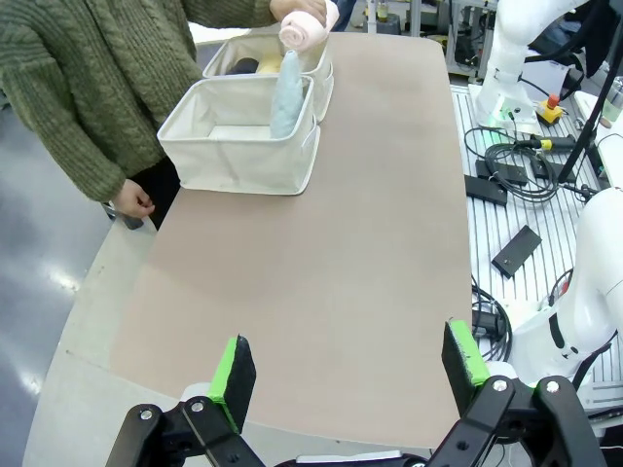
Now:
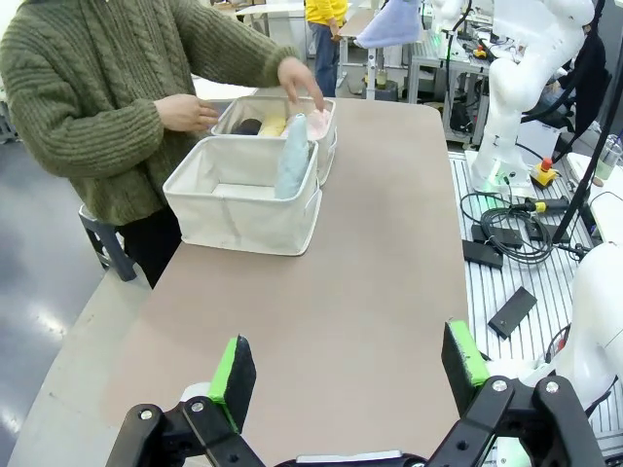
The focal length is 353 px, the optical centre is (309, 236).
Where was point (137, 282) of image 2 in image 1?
[144, 229]
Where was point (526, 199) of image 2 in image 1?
[531, 136]
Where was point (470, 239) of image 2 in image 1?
[474, 175]
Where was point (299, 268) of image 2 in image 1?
[299, 207]
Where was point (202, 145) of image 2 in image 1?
[196, 89]
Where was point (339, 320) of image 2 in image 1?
[339, 259]
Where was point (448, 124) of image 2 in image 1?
[452, 57]
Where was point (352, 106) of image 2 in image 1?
[353, 40]
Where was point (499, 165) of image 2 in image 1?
[504, 100]
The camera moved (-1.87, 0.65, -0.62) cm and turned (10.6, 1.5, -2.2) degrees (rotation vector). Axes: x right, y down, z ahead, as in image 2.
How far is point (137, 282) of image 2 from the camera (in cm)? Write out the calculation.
Same point in image 1: (144, 229)
Lens distortion: too large to triangulate
Depth ≈ 179.2 cm
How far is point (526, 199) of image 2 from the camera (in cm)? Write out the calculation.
Same point in image 1: (531, 136)
Lens distortion: too large to triangulate
Depth ≈ 95.2 cm
